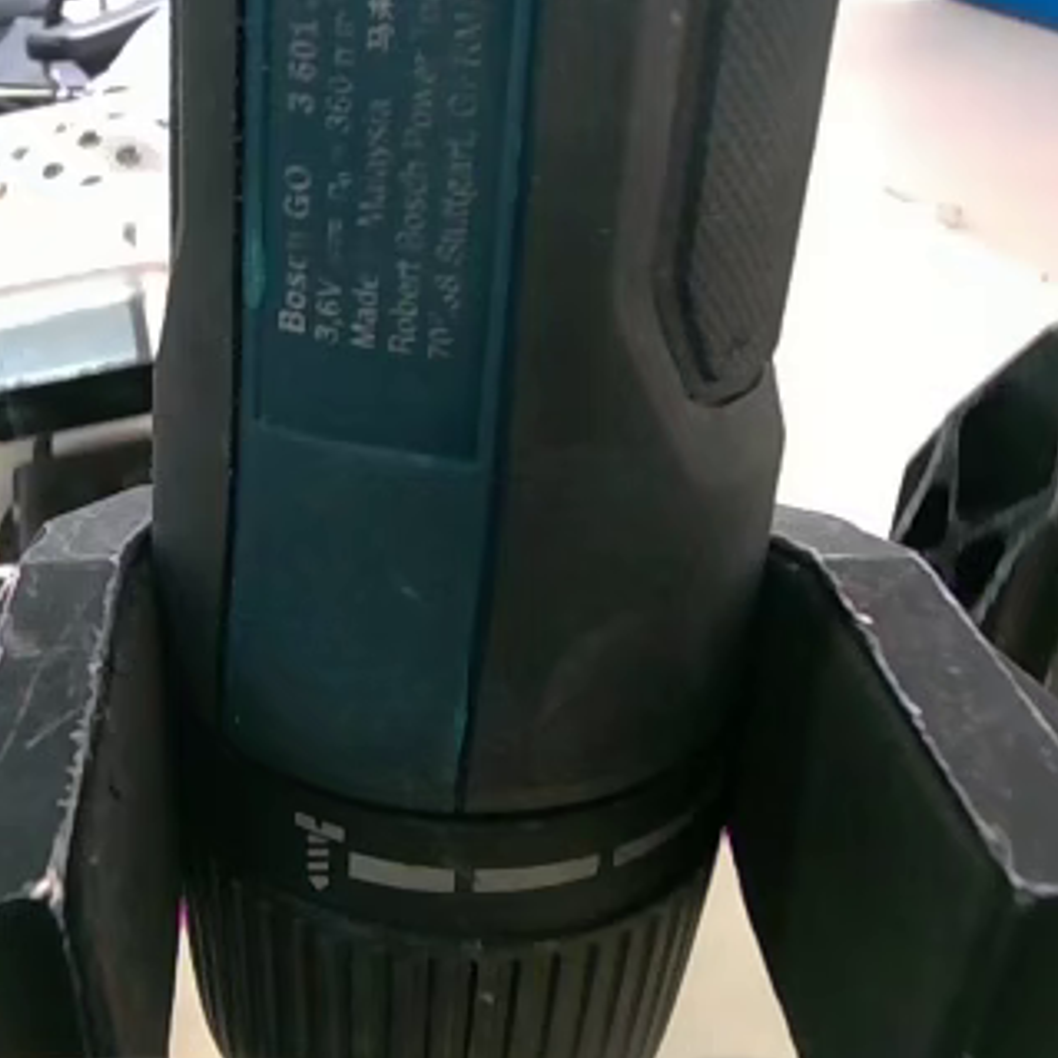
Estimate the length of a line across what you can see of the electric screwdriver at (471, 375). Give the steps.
Actual size ~ 3.3 cm
Edges: (160, 369), (771, 382)
Size in the image = sqrt((771 - 160)**2 + (382 - 369)**2) = 611 px
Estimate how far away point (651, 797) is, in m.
0.07
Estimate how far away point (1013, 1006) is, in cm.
5.8
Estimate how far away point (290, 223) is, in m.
0.07
